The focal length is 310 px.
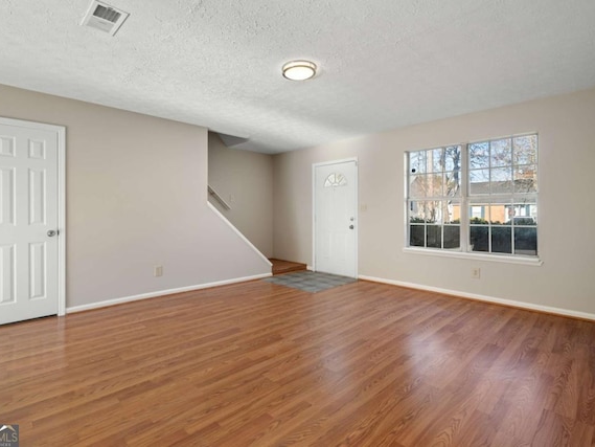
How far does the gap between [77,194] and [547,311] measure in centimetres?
569

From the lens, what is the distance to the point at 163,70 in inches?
114

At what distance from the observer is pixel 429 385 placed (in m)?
2.12

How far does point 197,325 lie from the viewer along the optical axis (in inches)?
126

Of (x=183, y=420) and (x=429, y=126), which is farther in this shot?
(x=429, y=126)

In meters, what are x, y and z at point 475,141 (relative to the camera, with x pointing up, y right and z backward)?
(1.10, 2.39, -4.25)

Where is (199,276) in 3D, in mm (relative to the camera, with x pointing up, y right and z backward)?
(-823, -1524, -4713)

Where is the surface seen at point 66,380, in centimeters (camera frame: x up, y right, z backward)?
(-109, -161, -208)

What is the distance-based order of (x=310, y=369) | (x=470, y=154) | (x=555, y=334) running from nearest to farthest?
(x=310, y=369), (x=555, y=334), (x=470, y=154)

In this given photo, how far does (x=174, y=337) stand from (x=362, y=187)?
380 centimetres

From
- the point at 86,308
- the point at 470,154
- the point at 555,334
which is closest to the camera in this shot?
the point at 555,334

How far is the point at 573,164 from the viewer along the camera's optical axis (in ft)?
11.6

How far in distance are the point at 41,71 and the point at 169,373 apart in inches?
118

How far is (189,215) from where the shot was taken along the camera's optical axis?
15.1 ft

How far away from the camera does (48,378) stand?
211 cm

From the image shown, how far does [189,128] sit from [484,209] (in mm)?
4343

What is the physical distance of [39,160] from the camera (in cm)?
330

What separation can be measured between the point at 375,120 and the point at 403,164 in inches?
33.7

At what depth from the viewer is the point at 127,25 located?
220cm

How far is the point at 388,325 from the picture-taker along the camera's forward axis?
128 inches

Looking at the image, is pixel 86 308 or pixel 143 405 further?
pixel 86 308

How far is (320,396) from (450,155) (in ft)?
12.8

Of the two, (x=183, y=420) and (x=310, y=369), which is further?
(x=310, y=369)
